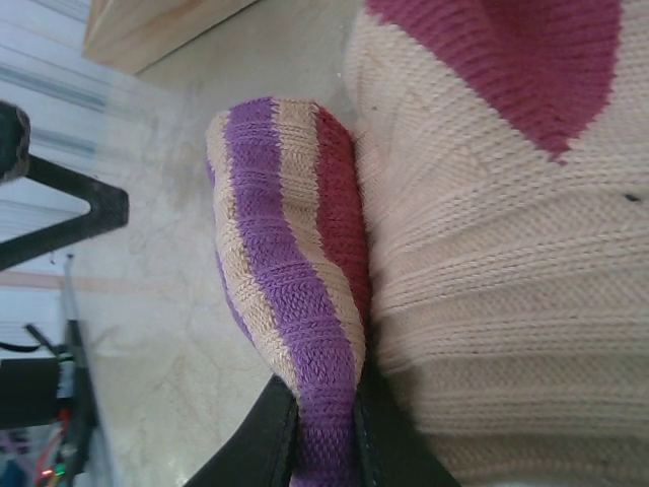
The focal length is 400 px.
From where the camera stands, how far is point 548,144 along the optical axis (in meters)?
0.060

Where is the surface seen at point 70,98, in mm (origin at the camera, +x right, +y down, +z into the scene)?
(-368, -208, 579)

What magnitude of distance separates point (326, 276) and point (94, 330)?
381 millimetres

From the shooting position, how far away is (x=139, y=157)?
0.345 meters

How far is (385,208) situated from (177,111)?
9.06 inches

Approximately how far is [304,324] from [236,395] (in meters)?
0.094

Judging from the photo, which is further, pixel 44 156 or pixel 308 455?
pixel 44 156

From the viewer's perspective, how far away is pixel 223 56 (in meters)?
0.219

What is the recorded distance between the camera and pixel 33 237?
0.533ft

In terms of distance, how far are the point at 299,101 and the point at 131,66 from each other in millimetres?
361

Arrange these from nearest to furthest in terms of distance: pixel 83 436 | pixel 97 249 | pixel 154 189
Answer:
1. pixel 154 189
2. pixel 83 436
3. pixel 97 249

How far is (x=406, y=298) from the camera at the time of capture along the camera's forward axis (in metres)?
0.080

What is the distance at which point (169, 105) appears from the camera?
292 millimetres

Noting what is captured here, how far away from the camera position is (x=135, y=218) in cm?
32.0

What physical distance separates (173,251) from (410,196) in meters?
0.188

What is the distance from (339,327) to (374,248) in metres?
0.025

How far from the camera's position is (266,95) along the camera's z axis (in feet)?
0.560

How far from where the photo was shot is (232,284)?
0.268ft

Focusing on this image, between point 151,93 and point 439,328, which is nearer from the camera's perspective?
point 439,328

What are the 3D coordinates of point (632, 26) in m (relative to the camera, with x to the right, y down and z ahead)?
(0.048, -0.033, 0.062)

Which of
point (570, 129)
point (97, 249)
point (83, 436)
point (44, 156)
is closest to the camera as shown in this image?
point (570, 129)

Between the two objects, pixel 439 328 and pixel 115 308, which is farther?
pixel 115 308

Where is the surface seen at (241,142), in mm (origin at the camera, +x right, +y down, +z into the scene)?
(-18, -22, 91)
